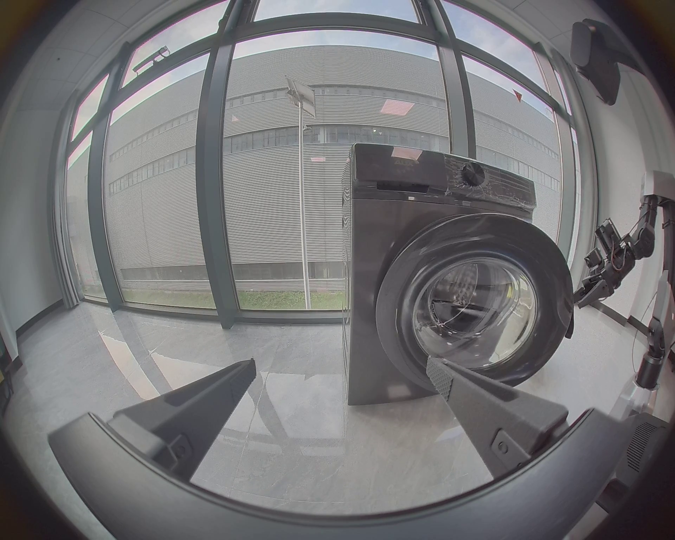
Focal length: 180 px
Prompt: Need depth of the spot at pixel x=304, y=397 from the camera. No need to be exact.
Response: Roughly 63 cm.

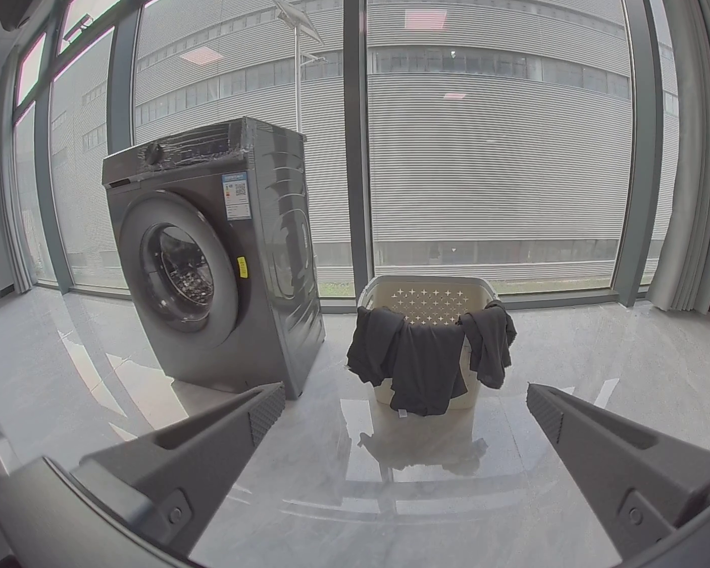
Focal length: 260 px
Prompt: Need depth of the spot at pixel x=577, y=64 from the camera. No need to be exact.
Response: Roughly 69 cm.

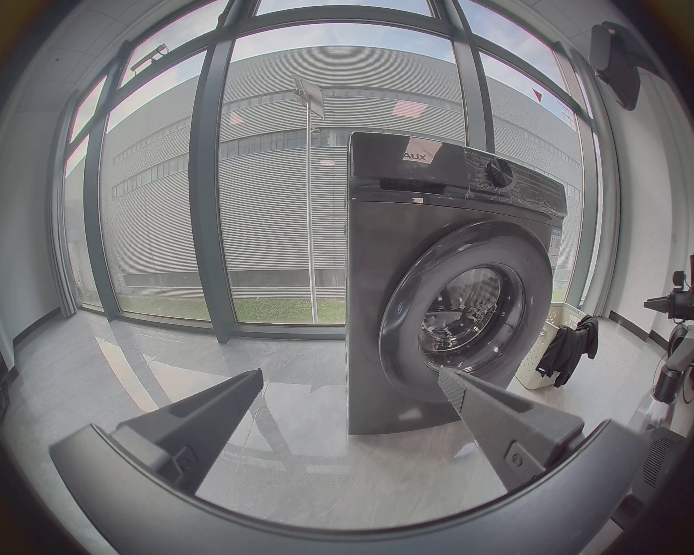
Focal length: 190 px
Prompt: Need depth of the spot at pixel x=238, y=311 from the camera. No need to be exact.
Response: Roughly 109 cm.

